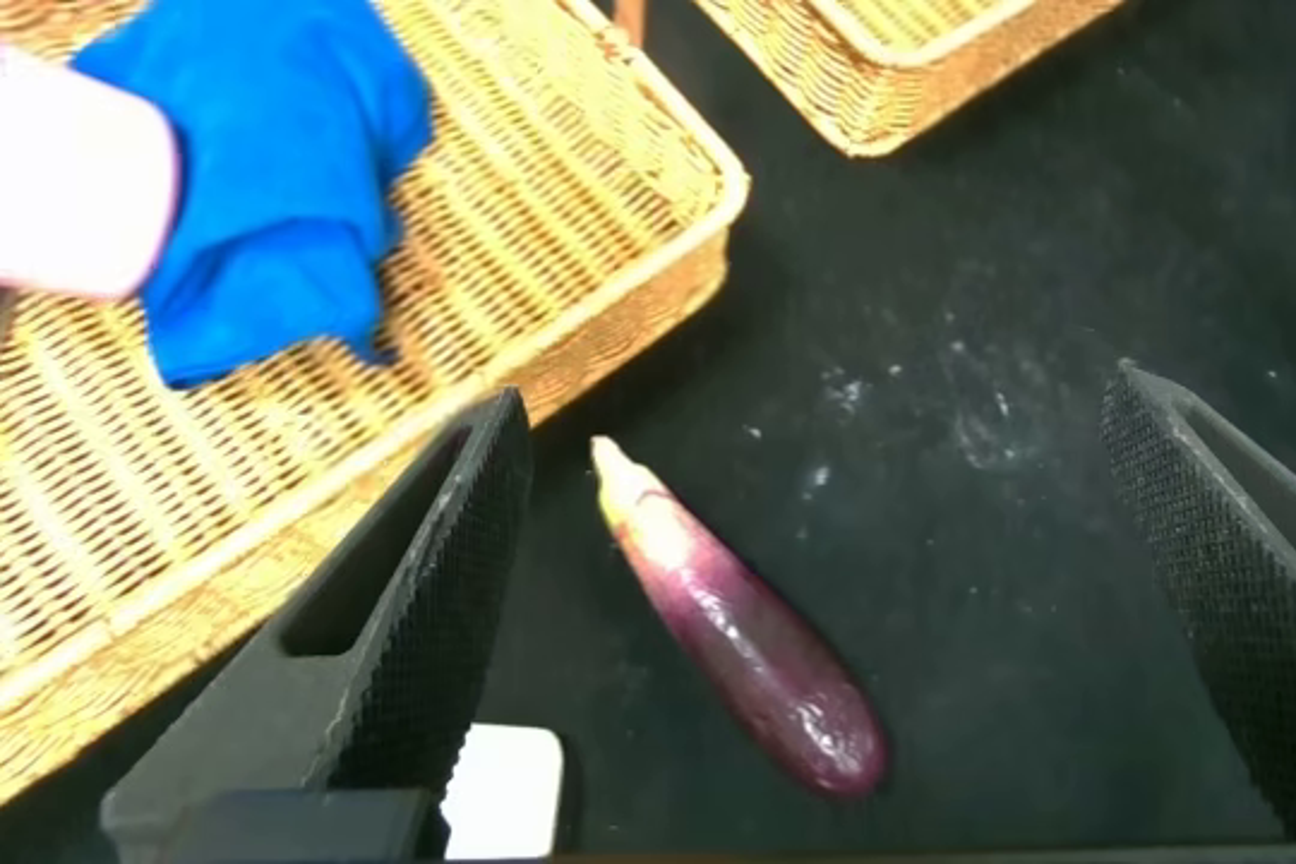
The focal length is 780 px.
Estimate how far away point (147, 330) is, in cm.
30.5
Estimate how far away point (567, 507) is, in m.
0.331
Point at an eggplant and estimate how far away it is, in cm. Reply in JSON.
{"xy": [759, 651], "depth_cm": 28.6}
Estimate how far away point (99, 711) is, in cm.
26.2
